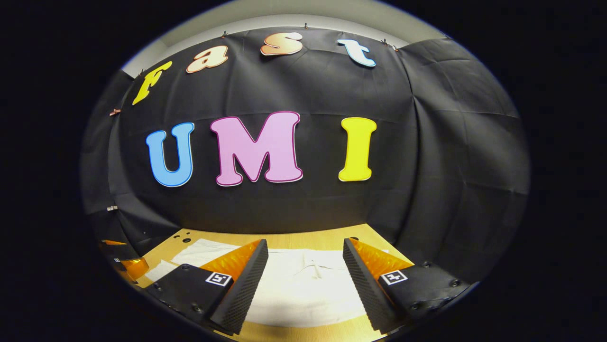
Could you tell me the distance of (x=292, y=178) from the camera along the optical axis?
60.6 centimetres

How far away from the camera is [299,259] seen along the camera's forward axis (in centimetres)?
48.5

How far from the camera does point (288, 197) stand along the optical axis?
63.1cm

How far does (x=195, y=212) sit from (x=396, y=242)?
48.09 inches

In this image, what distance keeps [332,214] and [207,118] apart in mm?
730

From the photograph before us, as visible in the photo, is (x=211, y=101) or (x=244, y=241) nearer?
(x=211, y=101)

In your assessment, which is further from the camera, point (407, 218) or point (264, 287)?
point (407, 218)

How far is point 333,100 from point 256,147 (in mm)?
375

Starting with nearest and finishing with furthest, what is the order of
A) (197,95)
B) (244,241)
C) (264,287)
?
(264,287) < (197,95) < (244,241)

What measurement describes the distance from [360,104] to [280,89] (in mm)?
350

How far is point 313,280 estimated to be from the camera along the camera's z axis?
0.361 m

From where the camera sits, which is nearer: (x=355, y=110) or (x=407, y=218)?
(x=355, y=110)

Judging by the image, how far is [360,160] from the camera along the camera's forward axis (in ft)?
2.095

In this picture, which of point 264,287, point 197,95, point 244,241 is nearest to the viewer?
point 264,287

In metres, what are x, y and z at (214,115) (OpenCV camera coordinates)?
(-0.359, -0.268, 0.482)

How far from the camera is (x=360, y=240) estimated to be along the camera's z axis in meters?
0.601

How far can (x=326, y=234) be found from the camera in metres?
0.678

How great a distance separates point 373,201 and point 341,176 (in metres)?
0.253

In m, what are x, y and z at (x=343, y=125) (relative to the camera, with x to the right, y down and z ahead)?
(0.160, -0.233, 0.584)

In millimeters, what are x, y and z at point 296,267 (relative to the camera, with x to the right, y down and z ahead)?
(-28, 360, 430)

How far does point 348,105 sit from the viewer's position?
565 mm

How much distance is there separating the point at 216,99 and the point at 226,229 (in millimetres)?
663

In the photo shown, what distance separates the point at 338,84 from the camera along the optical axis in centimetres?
53.3
